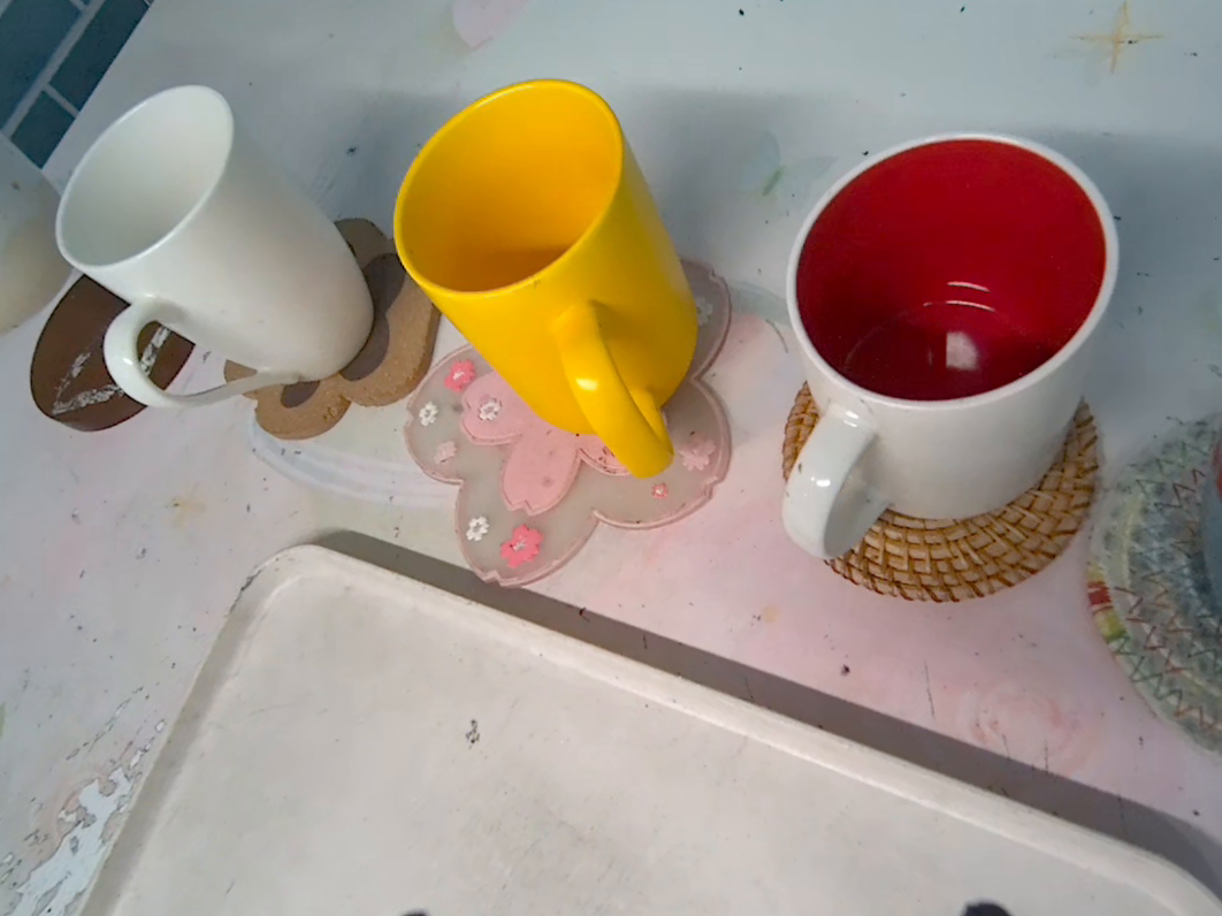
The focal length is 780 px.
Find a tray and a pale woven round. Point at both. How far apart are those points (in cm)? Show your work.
Tray: pixel (695, 883), depth ≈ 25.4 cm
Pale woven round: pixel (933, 562), depth ≈ 26.8 cm
Gap across the image ≈ 12.7 cm
Depth gap = 26.8 - 25.4 = 1.4 cm
Straight-line distance = √(gap across the image² + depth gap²) = √(12.7² + 1.4²) = 12.8 cm
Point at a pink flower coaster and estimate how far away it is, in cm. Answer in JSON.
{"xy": [542, 480], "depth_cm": 33.0}
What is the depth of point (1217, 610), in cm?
23.7
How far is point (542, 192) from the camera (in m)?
0.294
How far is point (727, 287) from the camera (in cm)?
34.2
